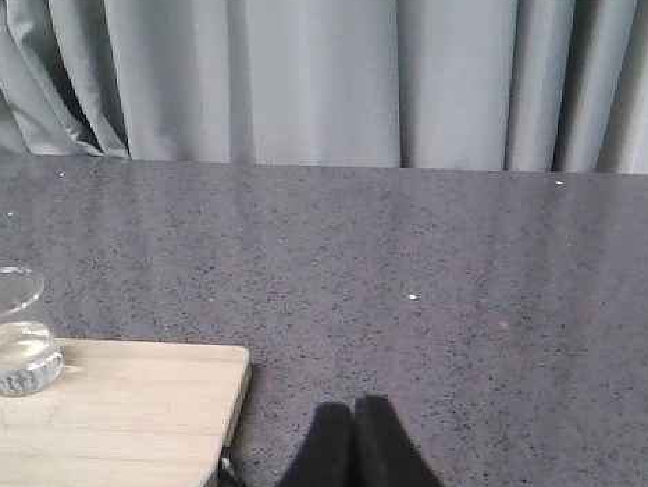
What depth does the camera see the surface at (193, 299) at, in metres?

0.524m.

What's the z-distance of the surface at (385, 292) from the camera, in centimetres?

52.8cm.

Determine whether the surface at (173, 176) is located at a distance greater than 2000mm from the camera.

No.

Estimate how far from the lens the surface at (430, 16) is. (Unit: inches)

26.1in.

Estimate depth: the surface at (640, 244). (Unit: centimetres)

58.8cm.

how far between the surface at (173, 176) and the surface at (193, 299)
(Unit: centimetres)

23.1cm.

